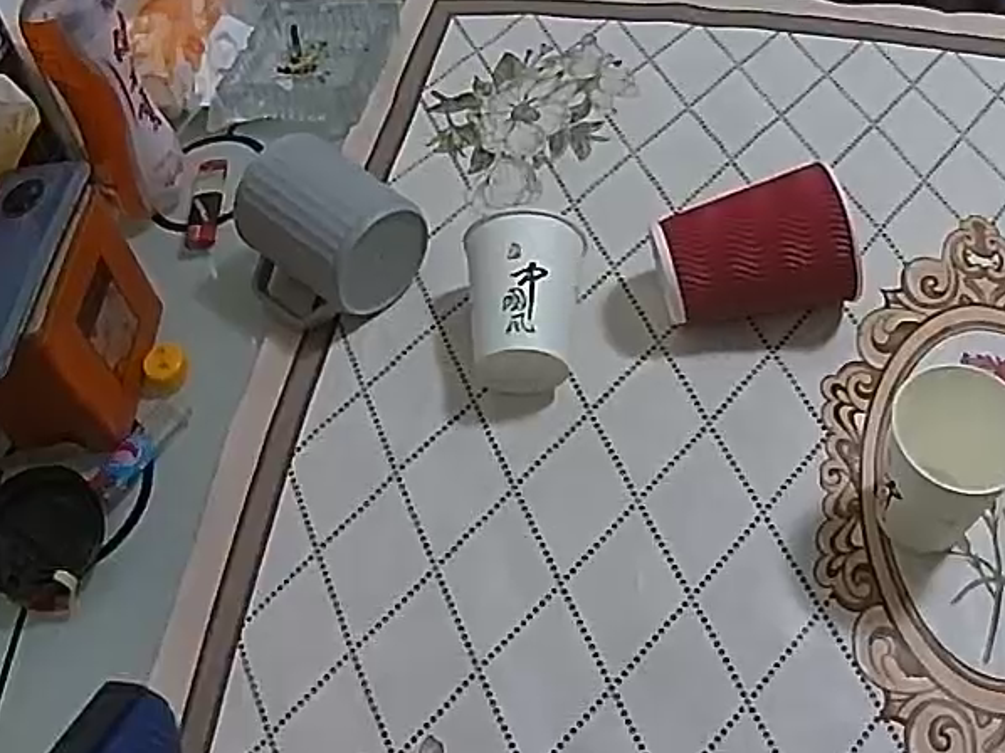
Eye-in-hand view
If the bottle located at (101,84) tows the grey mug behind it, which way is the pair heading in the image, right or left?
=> left
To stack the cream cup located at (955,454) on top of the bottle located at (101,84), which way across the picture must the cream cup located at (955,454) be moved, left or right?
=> left
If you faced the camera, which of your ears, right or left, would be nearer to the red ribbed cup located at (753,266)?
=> left
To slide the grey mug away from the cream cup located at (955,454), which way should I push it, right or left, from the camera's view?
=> left
